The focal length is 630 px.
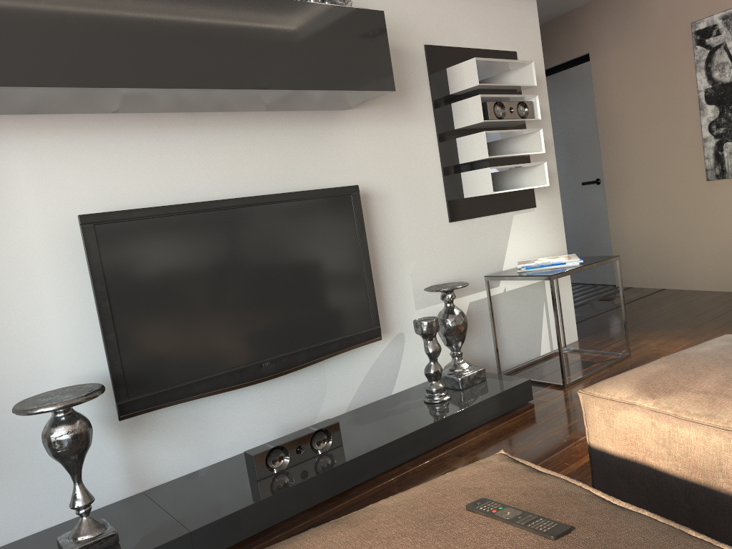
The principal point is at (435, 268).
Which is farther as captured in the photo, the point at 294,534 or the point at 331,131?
the point at 331,131

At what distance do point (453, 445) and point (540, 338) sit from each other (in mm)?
1338

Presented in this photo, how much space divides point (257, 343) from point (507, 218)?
5.52ft

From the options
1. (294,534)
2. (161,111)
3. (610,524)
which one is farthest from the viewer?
(161,111)

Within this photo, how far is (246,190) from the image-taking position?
2.55m

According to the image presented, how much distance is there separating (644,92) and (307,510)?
4.28 metres

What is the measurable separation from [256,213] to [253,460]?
91 centimetres

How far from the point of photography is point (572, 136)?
19.4 feet

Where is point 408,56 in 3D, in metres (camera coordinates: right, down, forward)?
(-0.13, -1.05, 3.11)

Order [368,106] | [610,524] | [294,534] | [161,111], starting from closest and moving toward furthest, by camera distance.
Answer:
[610,524] < [294,534] < [161,111] < [368,106]

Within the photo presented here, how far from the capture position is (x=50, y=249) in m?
2.09

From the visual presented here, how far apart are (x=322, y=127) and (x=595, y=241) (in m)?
3.74

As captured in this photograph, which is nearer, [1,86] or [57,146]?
[1,86]

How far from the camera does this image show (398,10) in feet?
10.1

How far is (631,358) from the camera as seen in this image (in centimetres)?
342

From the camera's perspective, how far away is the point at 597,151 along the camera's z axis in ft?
18.7

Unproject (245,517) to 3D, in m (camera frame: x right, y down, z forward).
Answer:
(-0.61, 0.80, 2.01)

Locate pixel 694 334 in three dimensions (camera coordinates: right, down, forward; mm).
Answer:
(1537, 391, 3728)

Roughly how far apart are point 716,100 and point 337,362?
3.45m

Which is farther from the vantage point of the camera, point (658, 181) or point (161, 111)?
point (658, 181)

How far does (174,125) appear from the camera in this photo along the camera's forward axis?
2.36 metres

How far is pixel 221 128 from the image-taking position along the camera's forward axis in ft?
8.14

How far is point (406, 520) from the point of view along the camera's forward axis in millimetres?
1152
